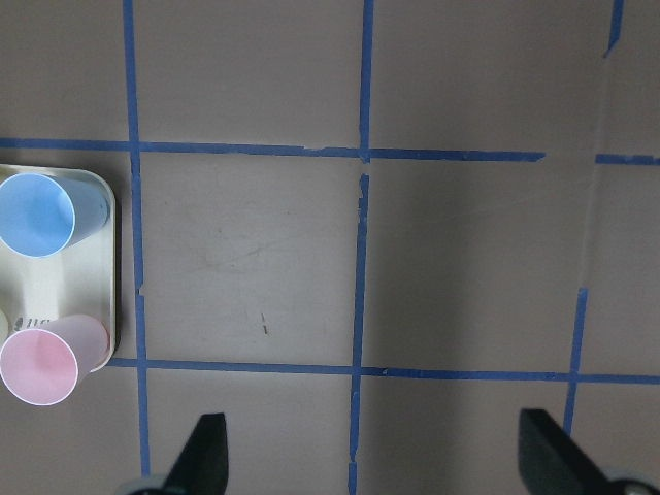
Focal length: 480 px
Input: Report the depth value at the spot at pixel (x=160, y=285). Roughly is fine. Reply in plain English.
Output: That's 52 centimeters.
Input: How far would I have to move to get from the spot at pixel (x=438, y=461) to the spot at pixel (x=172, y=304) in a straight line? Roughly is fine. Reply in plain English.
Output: Straight line: 35 centimeters.
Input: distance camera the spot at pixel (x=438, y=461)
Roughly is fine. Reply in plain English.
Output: It's 55 centimeters away.
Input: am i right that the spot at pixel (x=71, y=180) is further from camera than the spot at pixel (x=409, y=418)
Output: No
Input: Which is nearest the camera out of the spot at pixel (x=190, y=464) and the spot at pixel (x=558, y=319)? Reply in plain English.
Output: That's the spot at pixel (x=190, y=464).
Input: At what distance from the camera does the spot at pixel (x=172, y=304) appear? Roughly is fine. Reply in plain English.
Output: I'd say 53 centimeters.
